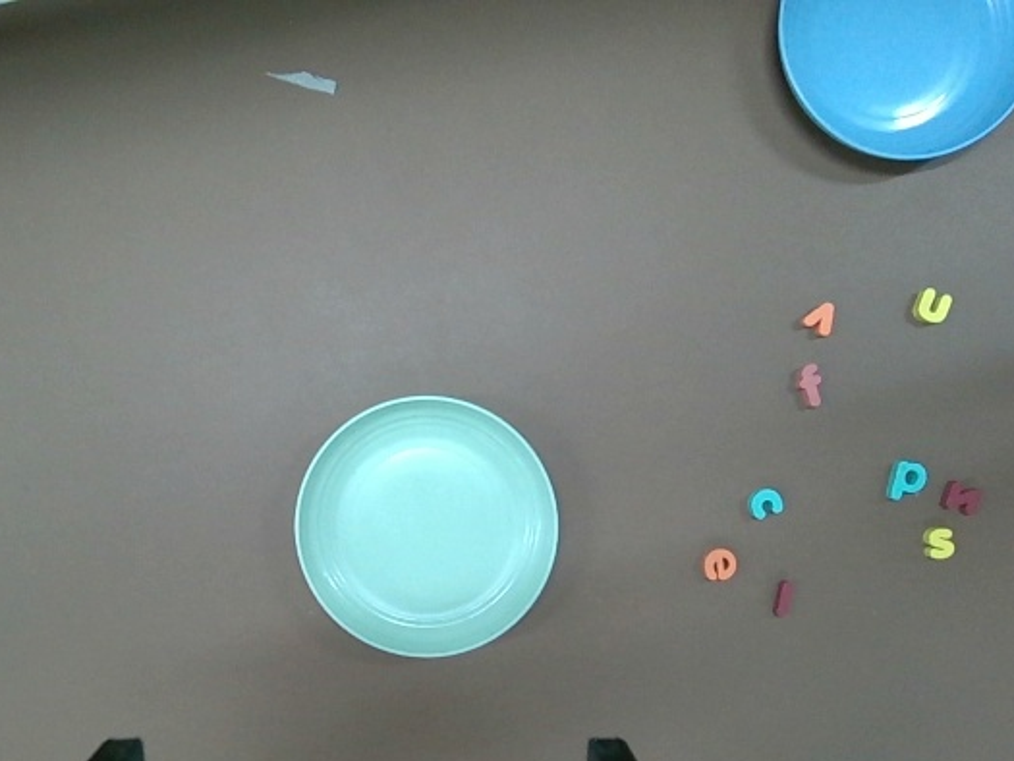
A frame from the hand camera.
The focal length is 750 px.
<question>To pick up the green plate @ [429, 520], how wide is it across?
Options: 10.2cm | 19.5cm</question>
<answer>19.5cm</answer>
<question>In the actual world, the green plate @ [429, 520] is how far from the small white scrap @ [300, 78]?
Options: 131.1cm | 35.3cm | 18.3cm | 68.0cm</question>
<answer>35.3cm</answer>
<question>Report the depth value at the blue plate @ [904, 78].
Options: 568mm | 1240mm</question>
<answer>568mm</answer>
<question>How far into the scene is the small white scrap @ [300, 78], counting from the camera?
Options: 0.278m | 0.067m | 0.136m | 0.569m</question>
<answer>0.569m</answer>
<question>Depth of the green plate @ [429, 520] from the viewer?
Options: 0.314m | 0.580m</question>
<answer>0.580m</answer>
